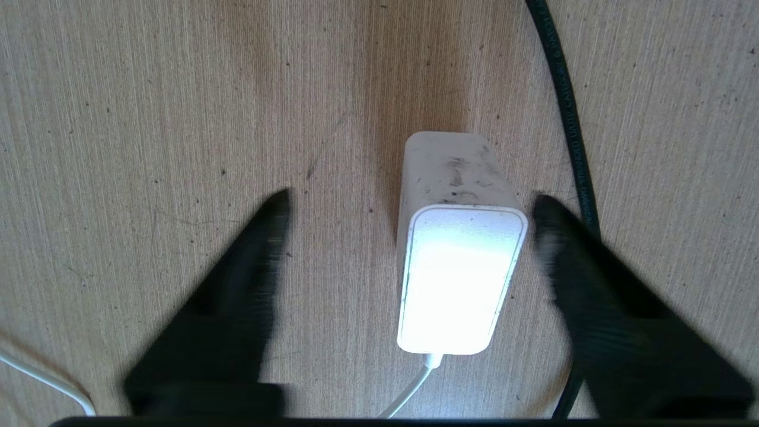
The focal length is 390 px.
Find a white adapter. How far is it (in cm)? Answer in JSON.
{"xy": [462, 220], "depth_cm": 9.2}
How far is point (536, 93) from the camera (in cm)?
14.0
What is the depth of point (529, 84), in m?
0.139
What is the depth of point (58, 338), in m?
0.175
